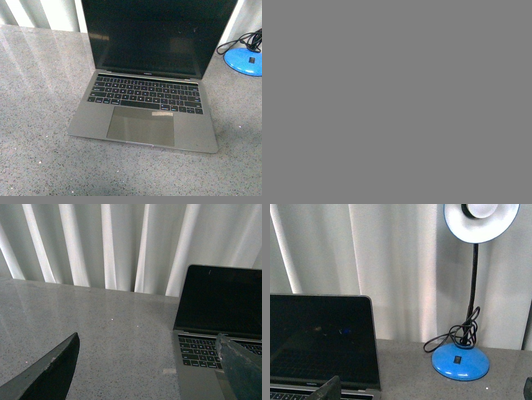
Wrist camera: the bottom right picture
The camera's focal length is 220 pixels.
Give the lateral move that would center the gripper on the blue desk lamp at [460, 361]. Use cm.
10.8 centimeters right

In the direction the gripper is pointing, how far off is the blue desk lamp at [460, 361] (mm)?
338 millimeters

